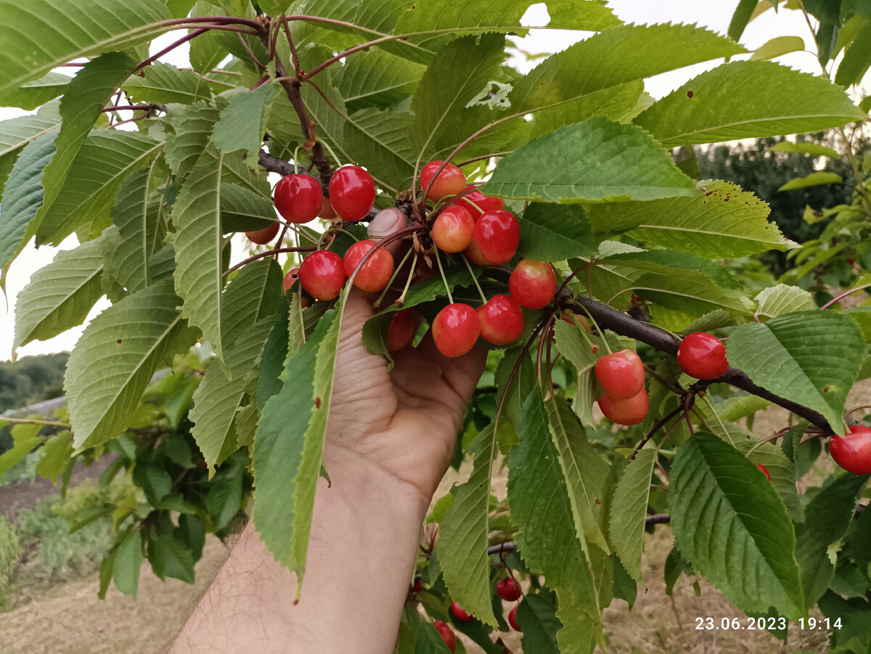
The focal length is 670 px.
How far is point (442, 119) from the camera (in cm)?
25.7
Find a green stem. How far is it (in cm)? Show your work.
Pixel: (443, 275)
Edge pixels: (434, 245), (452, 303)
Apparent size = sqrt((452 - 434)^2 + (303 - 245)^2) = 61 px
Real size ≈ 2.2 cm
Depth = focal length * real size / apparent size = 670 * 2.2 / 61 = 24.2 cm
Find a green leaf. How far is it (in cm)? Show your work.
Pixel: (287, 448)
Edge pixels: (277, 560), (326, 314)
Apparent size = sqrt((326 - 277)^2 + (560 - 314)^2) = 251 px
Real size ≈ 7.4 cm
Depth = focal length * real size / apparent size = 670 * 7.4 / 251 = 19.8 cm
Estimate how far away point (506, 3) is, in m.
0.224
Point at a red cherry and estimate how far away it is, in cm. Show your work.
Pixel: (352, 192)
Edge pixels: (349, 165), (354, 219)
Apparent size = sqrt((354 - 349)^2 + (219 - 165)^2) = 54 px
Real size ≈ 2.1 cm
Depth = focal length * real size / apparent size = 670 * 2.1 / 54 = 26.1 cm
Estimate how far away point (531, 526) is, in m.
0.233
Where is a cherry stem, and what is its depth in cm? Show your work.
Pixel: (266, 255)
Edge pixels: (223, 271), (315, 247)
Apparent size = sqrt((315 - 223)^2 + (271 - 247)^2) = 95 px
Real size ≈ 4.1 cm
Depth = focal length * real size / apparent size = 670 * 4.1 / 95 = 28.9 cm
